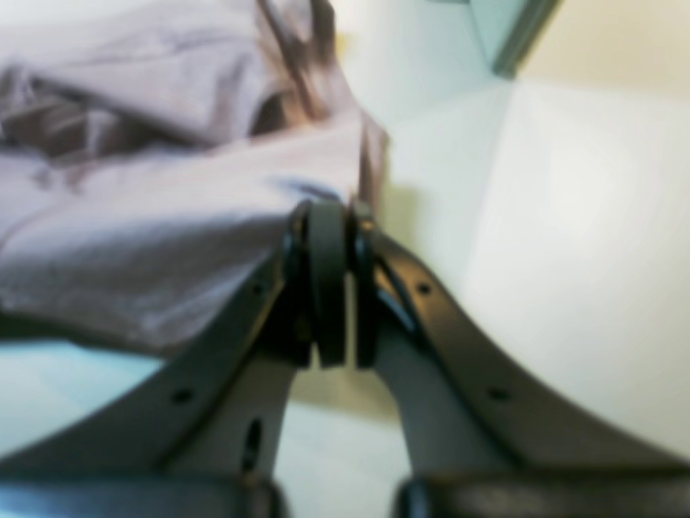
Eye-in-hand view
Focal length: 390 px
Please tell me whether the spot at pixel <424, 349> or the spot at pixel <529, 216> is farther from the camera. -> The spot at pixel <529, 216>.
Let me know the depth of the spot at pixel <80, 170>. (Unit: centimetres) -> Around 22.6 cm.
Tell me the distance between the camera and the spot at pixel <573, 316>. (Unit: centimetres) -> Around 25.7 cm.
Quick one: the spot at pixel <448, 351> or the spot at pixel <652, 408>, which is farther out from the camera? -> The spot at pixel <652, 408>.
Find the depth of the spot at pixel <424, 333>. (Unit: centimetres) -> Around 7.1 cm.
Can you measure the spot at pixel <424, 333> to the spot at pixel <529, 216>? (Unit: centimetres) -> Around 25.0 cm.
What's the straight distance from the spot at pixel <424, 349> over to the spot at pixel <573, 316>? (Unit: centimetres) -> Around 23.1 cm.
